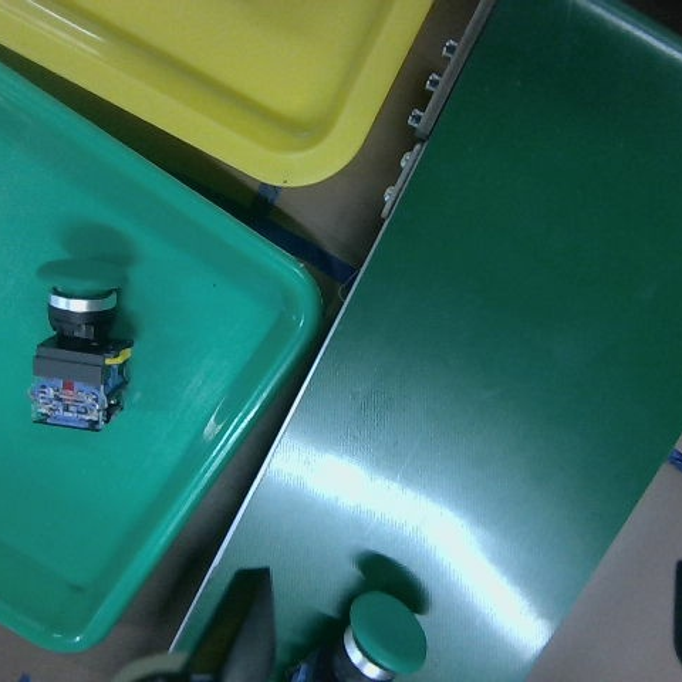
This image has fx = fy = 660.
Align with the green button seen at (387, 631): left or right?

Confirmed: left.

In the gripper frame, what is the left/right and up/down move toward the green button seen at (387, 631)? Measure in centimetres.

Go 2.6 centimetres left and 7.9 centimetres down.

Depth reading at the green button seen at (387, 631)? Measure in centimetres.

About 28.2 centimetres from the camera.

